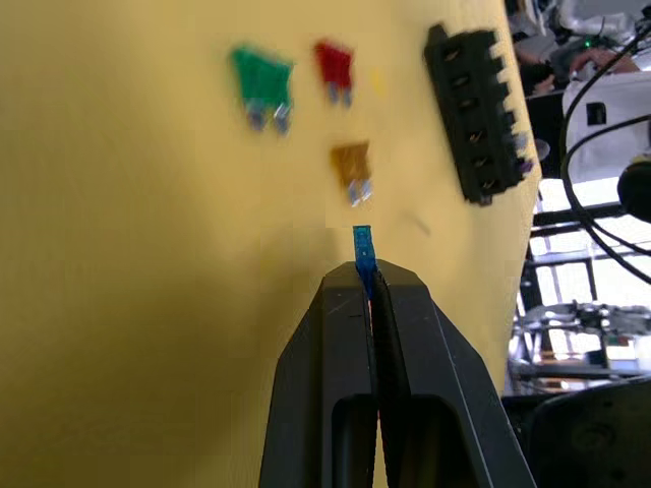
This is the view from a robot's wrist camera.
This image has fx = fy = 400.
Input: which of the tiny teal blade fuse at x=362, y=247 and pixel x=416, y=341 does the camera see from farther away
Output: My answer is the tiny teal blade fuse at x=362, y=247.
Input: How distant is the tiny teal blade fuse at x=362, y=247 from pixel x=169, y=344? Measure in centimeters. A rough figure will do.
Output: Best guess: 5 cm.
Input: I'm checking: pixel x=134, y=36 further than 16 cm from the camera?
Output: no
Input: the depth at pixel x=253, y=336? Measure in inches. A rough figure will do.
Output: 4 in from the camera.
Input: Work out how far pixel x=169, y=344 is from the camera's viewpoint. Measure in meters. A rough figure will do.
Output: Close to 0.07 m.
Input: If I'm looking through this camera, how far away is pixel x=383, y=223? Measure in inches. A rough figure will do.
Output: Its depth is about 6 in.
